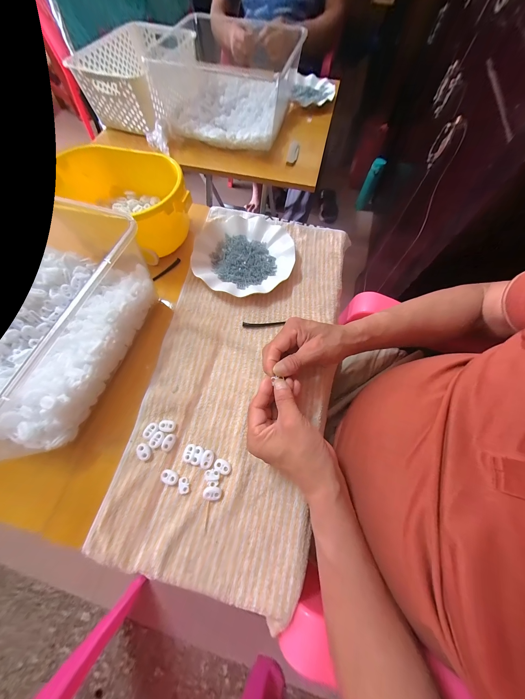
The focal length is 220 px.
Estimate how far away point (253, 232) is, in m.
0.400
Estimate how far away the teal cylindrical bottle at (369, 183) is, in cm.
110.8
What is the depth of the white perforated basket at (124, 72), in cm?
57.8
